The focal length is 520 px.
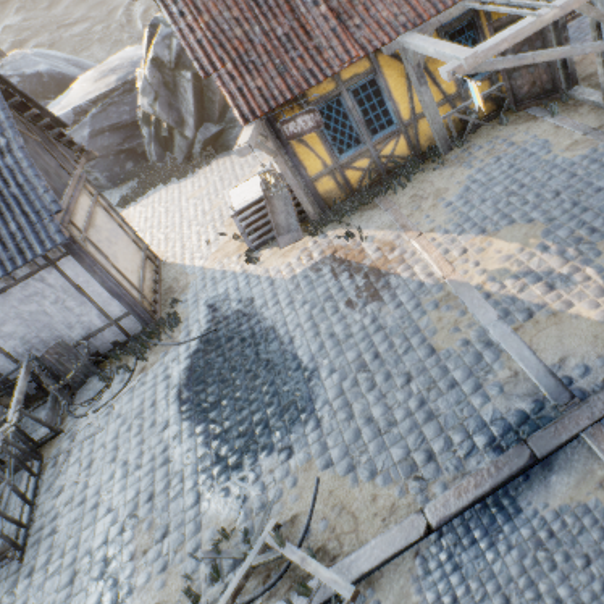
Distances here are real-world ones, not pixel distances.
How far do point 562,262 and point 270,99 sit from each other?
6.23 m

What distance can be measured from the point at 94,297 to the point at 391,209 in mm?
6453

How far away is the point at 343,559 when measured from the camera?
20.7 ft

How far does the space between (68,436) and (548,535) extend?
8857 mm

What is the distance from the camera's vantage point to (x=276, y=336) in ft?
32.3

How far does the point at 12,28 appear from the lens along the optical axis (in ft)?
171

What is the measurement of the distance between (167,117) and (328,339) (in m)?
13.4

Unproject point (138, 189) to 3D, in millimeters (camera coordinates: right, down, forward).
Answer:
(-5867, -4223, 19675)

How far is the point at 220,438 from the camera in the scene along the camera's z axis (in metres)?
8.80

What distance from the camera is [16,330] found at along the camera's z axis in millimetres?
11602

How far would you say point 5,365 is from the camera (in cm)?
1200

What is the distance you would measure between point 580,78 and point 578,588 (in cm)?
1056

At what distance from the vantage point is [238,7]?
10.1 metres

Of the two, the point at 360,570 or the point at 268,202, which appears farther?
the point at 268,202

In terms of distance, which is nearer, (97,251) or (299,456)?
(299,456)

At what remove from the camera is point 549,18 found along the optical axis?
24.1ft

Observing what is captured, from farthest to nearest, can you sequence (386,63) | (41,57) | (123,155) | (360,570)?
1. (41,57)
2. (123,155)
3. (386,63)
4. (360,570)

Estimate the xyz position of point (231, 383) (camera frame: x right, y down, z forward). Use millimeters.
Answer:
(-1151, 1357, 9585)

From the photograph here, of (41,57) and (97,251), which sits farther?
(41,57)

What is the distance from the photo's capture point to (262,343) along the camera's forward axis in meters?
9.93

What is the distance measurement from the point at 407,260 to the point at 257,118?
13.3 ft

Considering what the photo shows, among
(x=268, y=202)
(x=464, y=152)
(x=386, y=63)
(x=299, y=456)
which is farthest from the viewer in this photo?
(x=268, y=202)

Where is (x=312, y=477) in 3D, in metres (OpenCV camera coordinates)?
(0.20, 2.30, 7.36)
